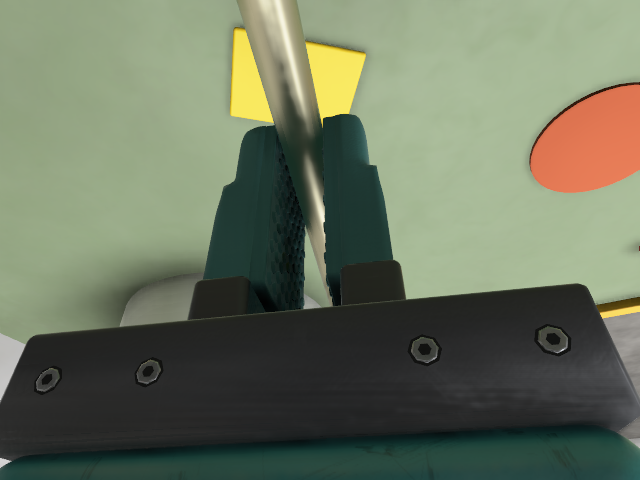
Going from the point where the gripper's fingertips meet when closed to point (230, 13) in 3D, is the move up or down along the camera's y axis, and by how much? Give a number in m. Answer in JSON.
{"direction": "up", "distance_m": 0.111}

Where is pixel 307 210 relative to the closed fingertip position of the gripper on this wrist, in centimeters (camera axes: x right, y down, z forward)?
(-0.2, 1.2, -0.1)

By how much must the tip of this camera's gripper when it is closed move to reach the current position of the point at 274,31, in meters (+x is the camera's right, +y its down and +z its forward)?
(-0.007, -0.021, -0.043)

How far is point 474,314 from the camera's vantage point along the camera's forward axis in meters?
0.06

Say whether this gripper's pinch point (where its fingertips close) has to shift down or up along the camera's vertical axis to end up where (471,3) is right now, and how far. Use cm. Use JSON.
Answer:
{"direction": "up", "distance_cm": 11.5}

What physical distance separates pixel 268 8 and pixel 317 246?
0.253 feet

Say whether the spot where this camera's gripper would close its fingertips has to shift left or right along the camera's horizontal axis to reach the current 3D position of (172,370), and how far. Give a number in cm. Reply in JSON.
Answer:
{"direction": "left", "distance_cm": 2.1}

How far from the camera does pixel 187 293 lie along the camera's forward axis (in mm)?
435

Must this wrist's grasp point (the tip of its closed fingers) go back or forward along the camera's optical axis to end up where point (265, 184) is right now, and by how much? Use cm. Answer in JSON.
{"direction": "back", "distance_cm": 2.9}

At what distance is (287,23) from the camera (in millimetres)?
86

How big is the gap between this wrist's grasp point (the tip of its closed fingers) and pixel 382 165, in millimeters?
217

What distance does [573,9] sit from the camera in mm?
247

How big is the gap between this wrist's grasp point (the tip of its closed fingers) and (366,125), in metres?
0.19

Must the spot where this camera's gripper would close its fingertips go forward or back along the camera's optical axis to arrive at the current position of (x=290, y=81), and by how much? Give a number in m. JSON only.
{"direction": "back", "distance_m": 0.034}

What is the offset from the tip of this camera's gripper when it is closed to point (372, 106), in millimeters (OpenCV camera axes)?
(39, -72, 166)

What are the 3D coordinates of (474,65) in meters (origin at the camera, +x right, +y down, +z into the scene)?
(0.100, -0.112, 0.273)

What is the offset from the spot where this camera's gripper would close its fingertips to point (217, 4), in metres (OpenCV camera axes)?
(-0.057, -0.114, 0.113)

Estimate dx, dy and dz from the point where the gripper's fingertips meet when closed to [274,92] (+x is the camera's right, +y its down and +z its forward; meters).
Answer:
(-0.008, -0.013, -0.032)
